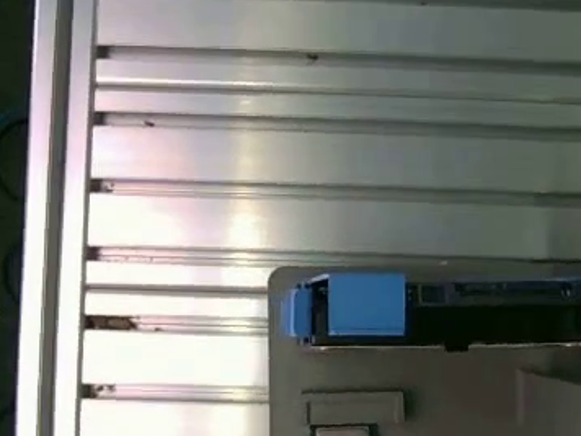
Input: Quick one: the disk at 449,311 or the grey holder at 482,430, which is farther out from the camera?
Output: That's the grey holder.
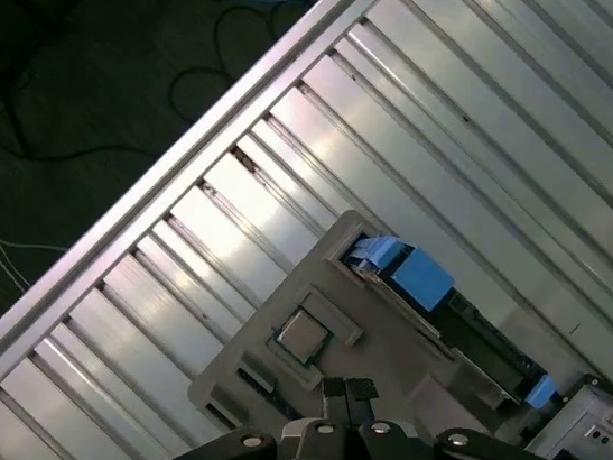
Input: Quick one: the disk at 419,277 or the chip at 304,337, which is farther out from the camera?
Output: That's the chip.
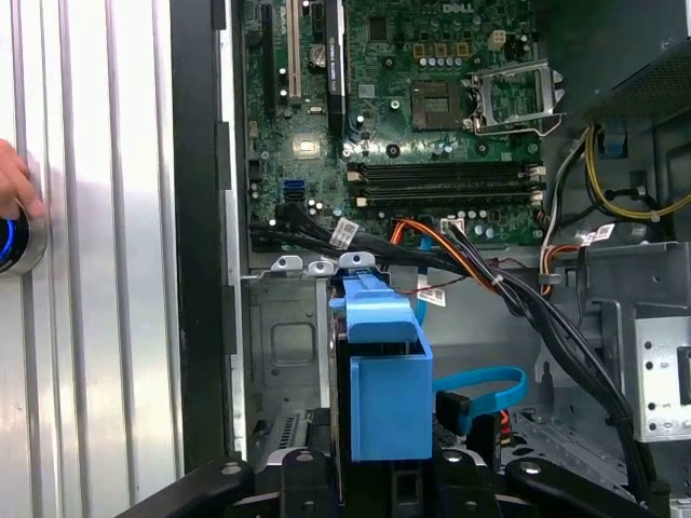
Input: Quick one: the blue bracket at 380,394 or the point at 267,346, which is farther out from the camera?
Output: That's the point at 267,346.
